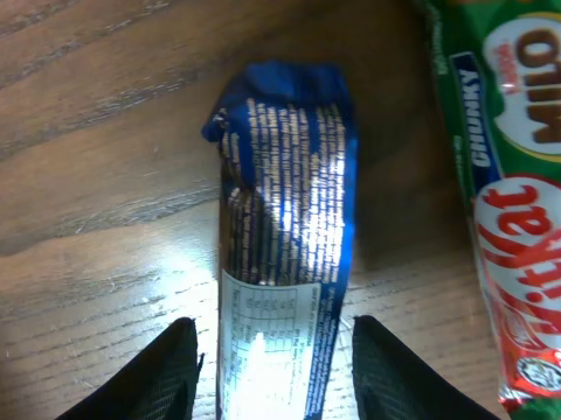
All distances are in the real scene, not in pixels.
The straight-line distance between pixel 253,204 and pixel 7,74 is 8 cm.
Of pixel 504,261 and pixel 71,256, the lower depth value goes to pixel 504,261.
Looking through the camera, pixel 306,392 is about 9 cm away.
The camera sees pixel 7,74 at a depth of 10 cm.
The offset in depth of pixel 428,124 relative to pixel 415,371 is 3 cm.
